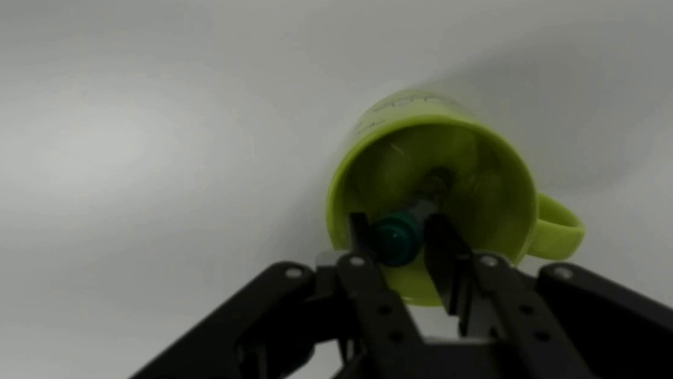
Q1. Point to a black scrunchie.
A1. I can't see the black scrunchie here.

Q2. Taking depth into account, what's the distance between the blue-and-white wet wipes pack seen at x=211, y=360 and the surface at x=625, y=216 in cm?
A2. This photo doesn't show any blue-and-white wet wipes pack.

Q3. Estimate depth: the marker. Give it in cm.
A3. 16.8cm from the camera.

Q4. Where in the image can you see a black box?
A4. The camera can't see the black box from here.

